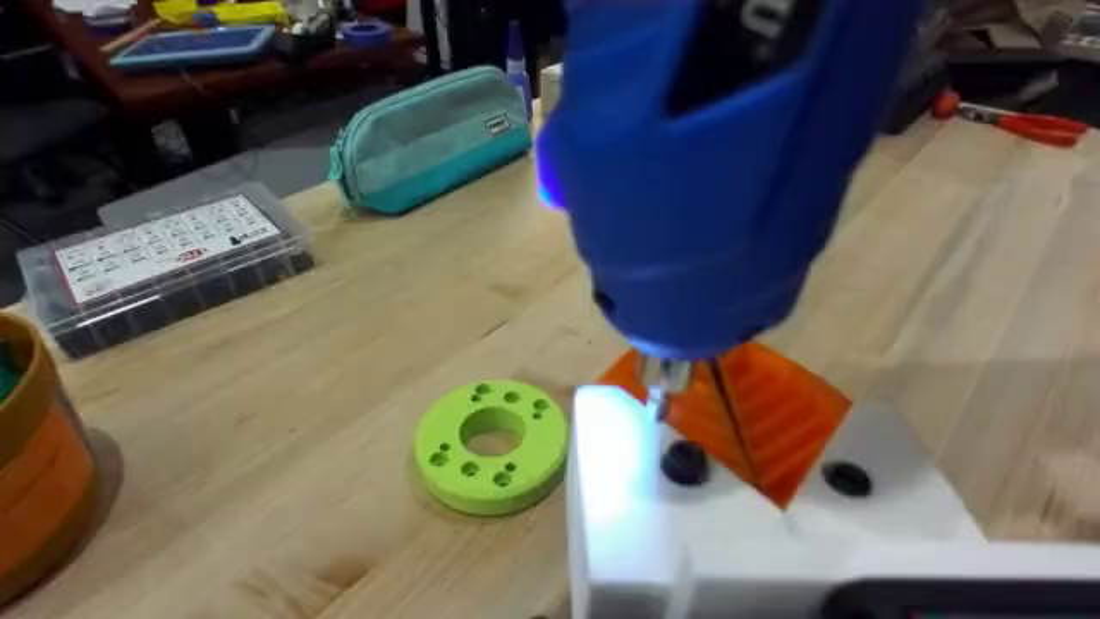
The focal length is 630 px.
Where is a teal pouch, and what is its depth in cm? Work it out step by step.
Location: (430, 128)
Edge pixels: (404, 89), (453, 190)
Apparent size = √((453 - 404)² + (190 - 89)²) = 112 px
Physical size ≈ 10.6 cm
Depth = focal length · physical size / apparent size = 630 · 10.6 / 112 = 59.6 cm
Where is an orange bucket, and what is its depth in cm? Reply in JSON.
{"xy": [35, 482], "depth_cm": 29.2}
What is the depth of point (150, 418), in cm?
40.2
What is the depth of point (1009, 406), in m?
0.399
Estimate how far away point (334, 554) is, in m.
0.324
